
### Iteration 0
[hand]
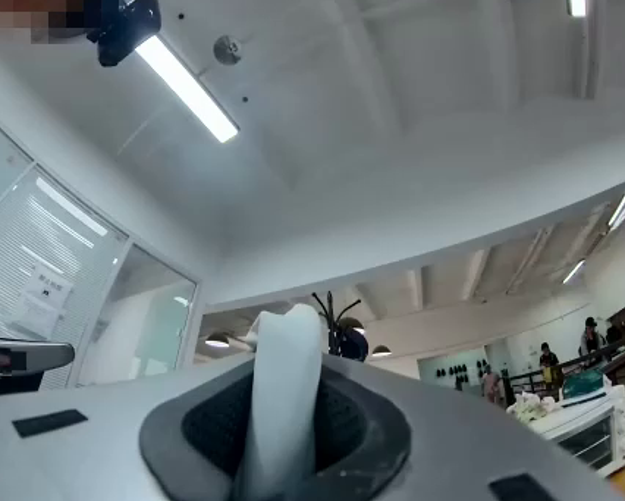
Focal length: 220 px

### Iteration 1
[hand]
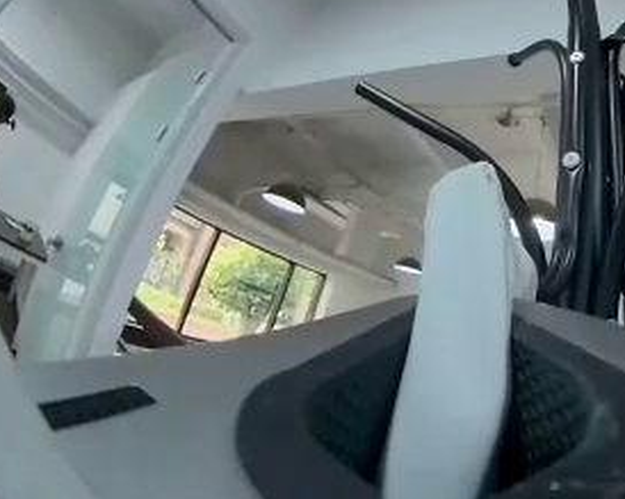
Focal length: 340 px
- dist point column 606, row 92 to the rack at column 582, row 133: 0.05 m
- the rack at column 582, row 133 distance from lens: 0.16 m
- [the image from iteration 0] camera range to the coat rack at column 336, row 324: 1.14 m
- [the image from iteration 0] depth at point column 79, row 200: 1.29 m
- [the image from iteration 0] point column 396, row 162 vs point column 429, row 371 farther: point column 429, row 371
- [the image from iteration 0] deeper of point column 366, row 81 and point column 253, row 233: point column 253, row 233
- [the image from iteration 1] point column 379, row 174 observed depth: 5.28 m
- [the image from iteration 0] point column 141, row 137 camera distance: 1.89 m
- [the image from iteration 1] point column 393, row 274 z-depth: 6.70 m
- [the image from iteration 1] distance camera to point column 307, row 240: 5.63 m
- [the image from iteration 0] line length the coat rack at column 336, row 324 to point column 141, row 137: 2.73 m
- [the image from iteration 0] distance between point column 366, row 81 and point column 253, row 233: 2.18 m
